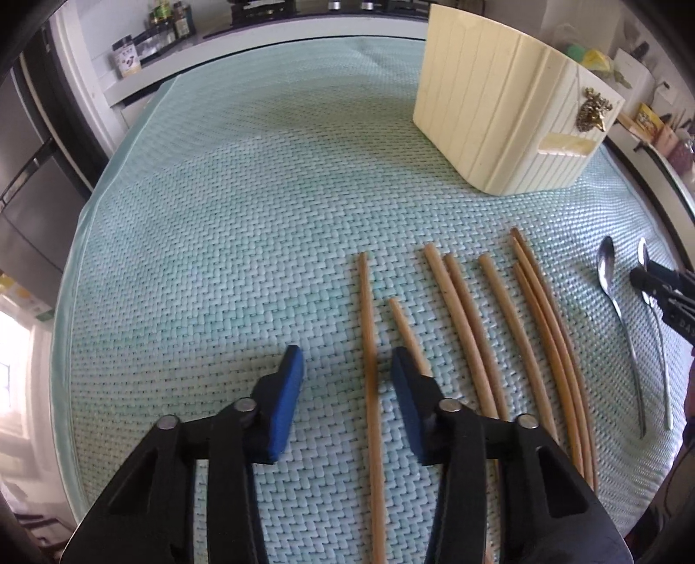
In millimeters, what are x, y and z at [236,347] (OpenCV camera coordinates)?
(-58, 32, 132)

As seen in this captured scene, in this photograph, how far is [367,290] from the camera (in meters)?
0.143

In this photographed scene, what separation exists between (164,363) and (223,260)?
0.074 m

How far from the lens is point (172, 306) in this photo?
0.142m

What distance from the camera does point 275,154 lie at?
0.654ft

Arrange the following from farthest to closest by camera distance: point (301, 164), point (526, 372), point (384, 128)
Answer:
point (384, 128) > point (301, 164) > point (526, 372)

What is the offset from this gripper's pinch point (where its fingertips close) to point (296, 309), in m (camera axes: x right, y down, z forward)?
(-0.026, -0.023, 0.011)

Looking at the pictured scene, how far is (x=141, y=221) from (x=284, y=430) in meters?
0.206

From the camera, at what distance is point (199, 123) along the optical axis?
0.779ft

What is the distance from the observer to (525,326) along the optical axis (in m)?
0.132

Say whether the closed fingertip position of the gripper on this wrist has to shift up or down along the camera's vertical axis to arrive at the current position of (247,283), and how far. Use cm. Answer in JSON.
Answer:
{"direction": "up", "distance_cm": 3.7}

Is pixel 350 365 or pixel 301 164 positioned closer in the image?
pixel 350 365

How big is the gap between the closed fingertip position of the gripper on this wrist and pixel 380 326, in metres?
0.024

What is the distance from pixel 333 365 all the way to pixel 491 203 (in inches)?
6.40

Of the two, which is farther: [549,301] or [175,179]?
[175,179]

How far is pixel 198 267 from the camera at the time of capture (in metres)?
0.154

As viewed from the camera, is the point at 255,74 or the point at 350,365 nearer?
the point at 350,365

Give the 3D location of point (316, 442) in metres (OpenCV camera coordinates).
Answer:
(-0.014, 0.074, 0.112)

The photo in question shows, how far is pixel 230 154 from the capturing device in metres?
0.203

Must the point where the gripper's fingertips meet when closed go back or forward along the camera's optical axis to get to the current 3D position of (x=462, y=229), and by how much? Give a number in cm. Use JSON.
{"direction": "forward", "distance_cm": 3.4}

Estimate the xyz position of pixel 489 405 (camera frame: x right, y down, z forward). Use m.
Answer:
(0.072, 0.060, 0.112)

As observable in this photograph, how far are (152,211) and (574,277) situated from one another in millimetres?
343

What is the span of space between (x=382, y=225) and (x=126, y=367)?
0.626ft

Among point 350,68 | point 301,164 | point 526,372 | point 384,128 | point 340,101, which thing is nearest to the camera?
point 526,372

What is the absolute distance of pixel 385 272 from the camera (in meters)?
0.150

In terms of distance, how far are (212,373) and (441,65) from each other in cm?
25.2

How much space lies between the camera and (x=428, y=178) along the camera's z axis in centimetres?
18.6
